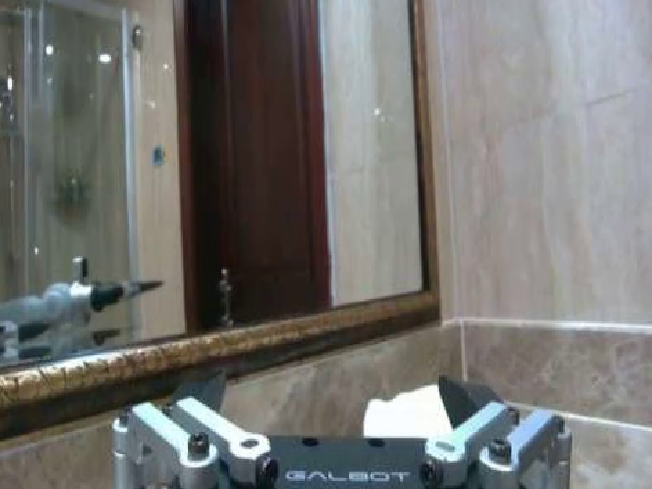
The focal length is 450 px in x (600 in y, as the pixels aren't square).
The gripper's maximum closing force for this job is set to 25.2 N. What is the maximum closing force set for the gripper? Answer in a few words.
25.2 N
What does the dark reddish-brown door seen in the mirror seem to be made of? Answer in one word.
Wood
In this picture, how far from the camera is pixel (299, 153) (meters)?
1.38
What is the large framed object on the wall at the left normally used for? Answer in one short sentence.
It is used for looking at your reflection.
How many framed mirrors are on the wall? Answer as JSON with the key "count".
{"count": 1}
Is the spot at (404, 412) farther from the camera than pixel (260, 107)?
Nope
